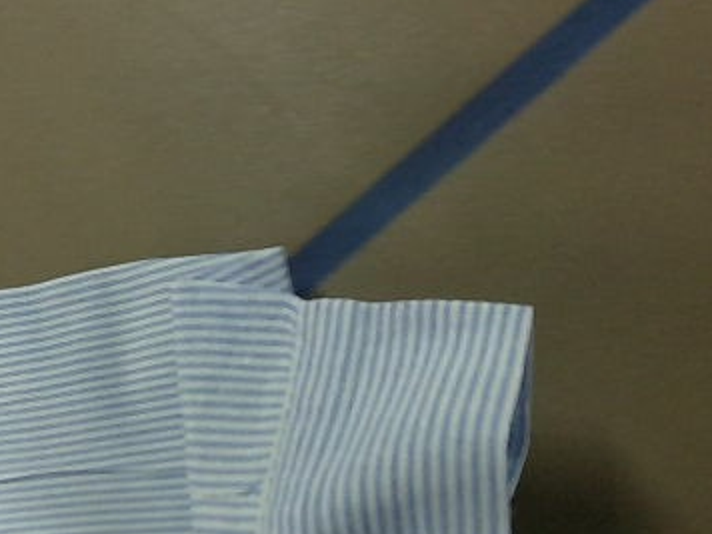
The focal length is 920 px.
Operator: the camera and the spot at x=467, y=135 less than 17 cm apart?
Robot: no
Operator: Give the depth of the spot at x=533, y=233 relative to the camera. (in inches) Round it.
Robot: 8 in
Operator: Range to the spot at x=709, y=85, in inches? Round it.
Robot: 8 in
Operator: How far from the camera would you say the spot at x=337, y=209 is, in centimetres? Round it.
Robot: 22 cm
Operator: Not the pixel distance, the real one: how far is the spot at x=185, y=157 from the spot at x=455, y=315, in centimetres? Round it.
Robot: 9 cm
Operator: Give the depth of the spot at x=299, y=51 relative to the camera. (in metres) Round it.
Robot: 0.23 m
